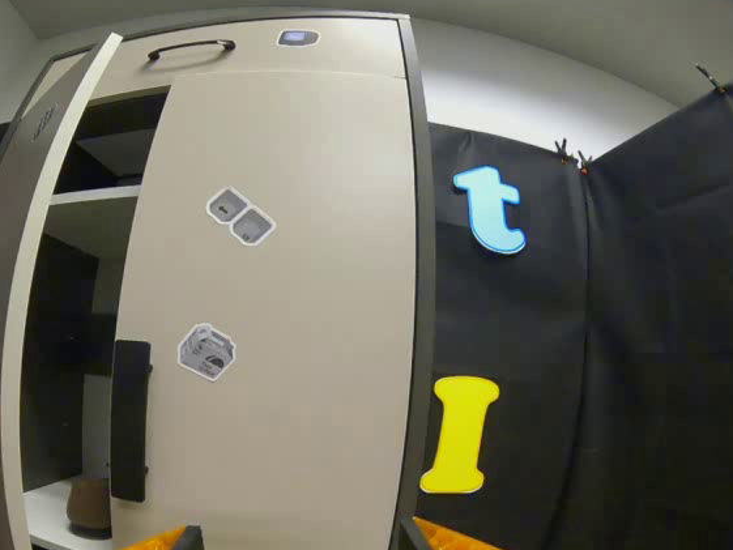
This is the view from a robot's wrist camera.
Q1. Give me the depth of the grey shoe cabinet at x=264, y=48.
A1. 456 millimeters

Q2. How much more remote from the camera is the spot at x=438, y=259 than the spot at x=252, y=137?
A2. 727 millimeters

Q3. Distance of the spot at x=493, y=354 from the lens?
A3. 1057 millimeters

